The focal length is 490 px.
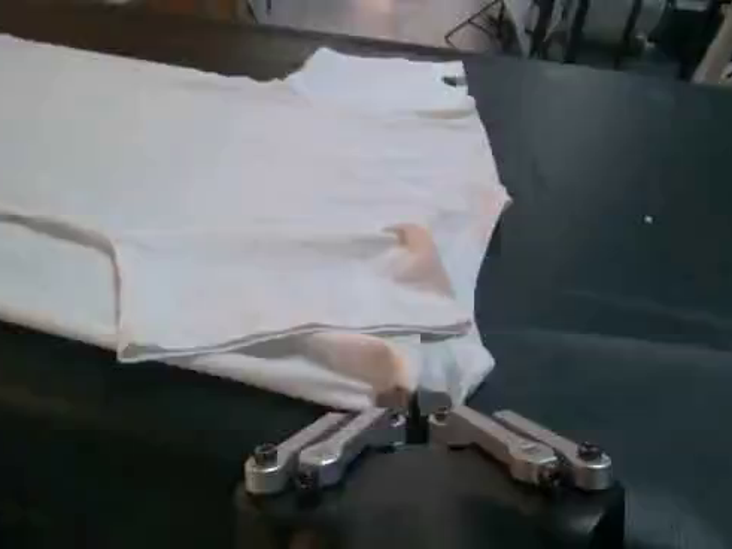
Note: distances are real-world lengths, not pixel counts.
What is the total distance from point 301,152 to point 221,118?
0.099 metres

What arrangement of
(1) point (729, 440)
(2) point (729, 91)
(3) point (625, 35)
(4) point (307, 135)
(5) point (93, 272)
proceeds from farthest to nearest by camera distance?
(3) point (625, 35) → (2) point (729, 91) → (4) point (307, 135) → (5) point (93, 272) → (1) point (729, 440)

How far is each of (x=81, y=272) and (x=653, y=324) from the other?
0.344m

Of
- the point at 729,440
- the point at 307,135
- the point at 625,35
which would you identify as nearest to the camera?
the point at 729,440

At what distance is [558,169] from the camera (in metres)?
0.415

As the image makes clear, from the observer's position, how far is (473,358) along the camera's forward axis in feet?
0.822

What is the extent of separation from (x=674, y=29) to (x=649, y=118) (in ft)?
12.442

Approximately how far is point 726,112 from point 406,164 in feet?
1.287

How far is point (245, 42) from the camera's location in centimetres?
62.7

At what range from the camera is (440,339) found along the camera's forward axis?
0.844 ft

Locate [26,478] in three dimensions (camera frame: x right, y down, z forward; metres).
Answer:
(-0.146, 0.087, 0.212)

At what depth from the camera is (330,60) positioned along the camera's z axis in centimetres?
57.0

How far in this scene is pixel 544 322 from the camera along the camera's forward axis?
0.927ft

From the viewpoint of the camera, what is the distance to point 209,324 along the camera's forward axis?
0.848 ft

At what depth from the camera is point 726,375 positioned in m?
0.255

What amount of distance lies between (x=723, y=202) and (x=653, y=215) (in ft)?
0.240

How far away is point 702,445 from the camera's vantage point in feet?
0.738

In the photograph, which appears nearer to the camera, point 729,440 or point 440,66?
point 729,440

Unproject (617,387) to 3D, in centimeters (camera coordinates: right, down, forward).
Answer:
(13.3, 5.9, 24.9)

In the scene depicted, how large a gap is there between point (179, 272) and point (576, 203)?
0.964 feet

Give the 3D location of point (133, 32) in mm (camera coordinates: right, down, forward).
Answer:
(-305, -318, 651)

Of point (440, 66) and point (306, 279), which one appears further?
point (440, 66)
